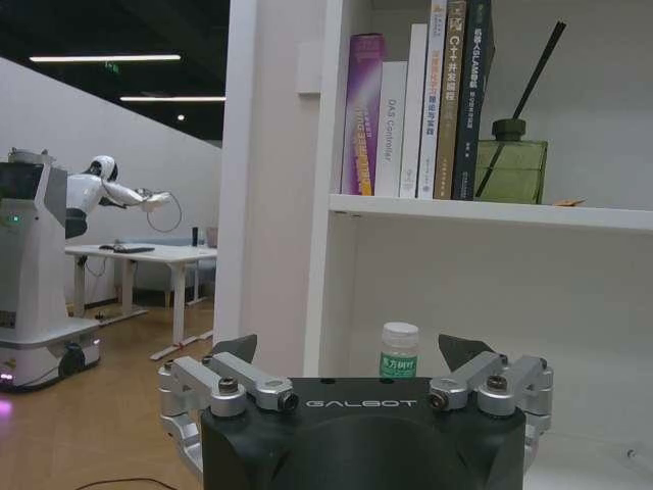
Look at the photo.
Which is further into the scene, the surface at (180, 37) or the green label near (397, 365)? Farther: the surface at (180, 37)
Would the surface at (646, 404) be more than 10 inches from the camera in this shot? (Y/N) Y
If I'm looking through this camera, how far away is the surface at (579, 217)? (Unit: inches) 15.8 inches.
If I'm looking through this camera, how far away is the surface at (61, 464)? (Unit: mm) It's roughly 1638 millimetres from the lens.
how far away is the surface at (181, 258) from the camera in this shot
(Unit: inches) The depth is 119.0 inches.
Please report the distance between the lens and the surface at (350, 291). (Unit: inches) Maybe 25.9 inches.
